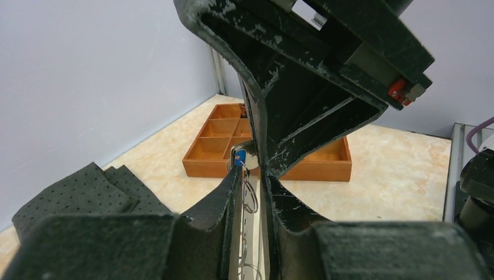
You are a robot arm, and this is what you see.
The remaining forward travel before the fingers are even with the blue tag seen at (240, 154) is 10 millimetres.
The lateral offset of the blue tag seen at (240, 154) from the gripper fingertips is 6 millimetres left.
